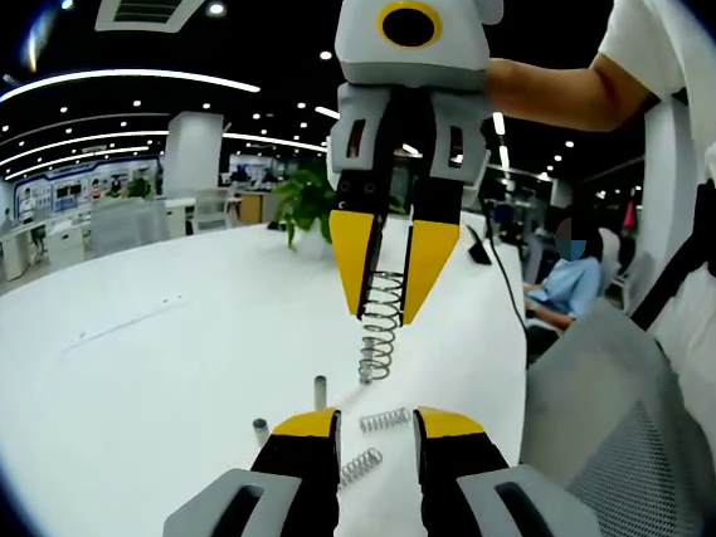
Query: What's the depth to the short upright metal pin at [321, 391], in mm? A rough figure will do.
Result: 221
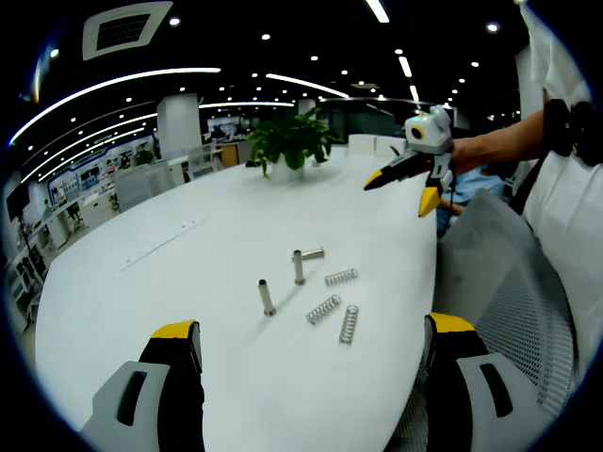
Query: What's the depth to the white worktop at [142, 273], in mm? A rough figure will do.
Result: 317
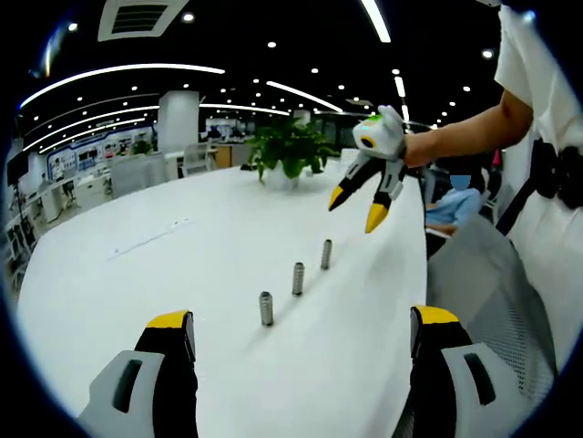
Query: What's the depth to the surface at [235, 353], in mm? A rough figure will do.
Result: 185
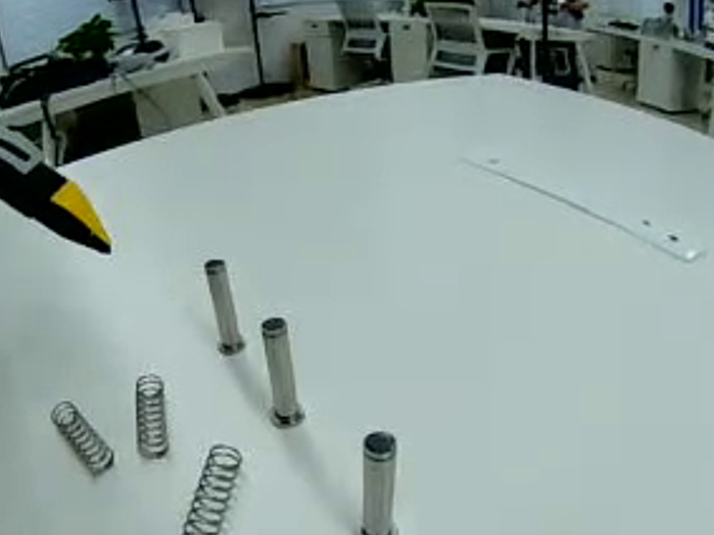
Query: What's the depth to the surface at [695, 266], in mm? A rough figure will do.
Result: 405
